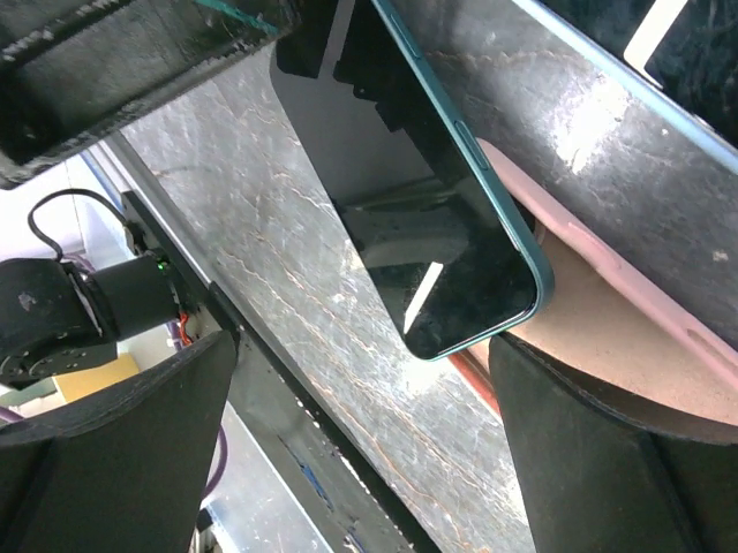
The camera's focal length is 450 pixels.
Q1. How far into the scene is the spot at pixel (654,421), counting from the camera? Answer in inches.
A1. roughly 3 inches

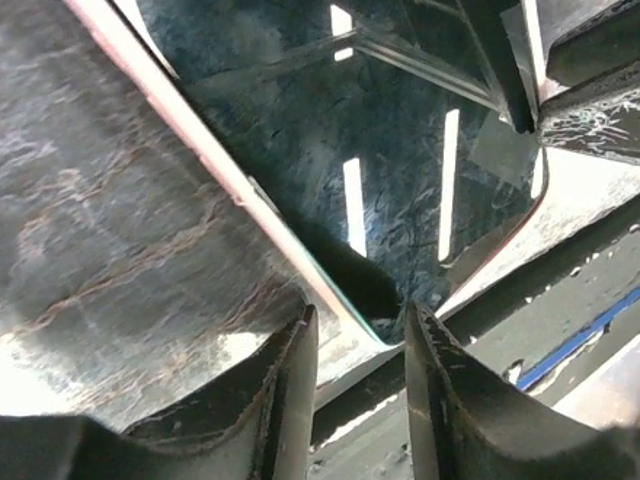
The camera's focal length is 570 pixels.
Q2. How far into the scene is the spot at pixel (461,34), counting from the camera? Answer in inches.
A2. roughly 5 inches

